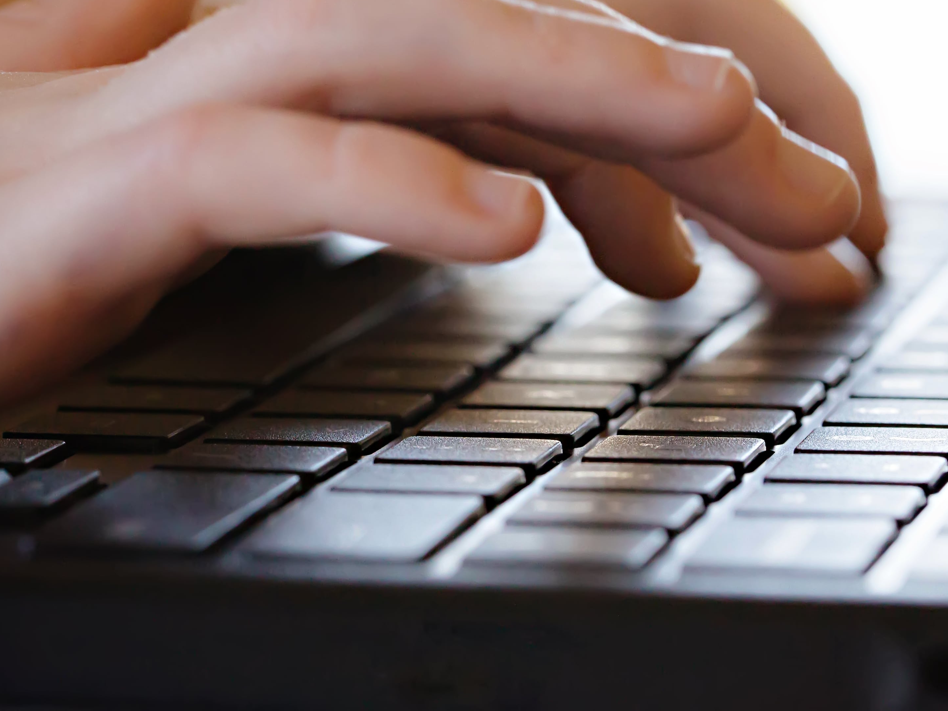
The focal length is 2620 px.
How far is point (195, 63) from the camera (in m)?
0.302
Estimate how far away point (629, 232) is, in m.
0.349
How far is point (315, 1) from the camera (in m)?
0.297
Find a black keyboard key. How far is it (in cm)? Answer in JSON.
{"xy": [167, 510], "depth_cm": 27.7}
